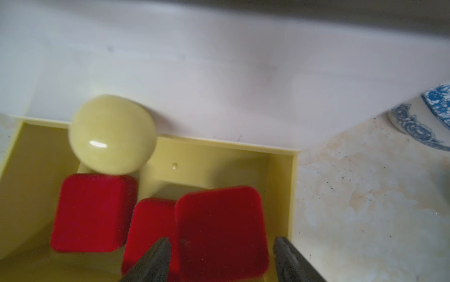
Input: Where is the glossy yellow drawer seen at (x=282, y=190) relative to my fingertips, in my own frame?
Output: Right: 4.4 centimeters, up: 1.0 centimeters and forward: 3.0 centimeters.
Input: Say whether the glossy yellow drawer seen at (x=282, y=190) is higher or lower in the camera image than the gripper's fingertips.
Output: Higher.
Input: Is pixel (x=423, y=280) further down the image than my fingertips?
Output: Yes.
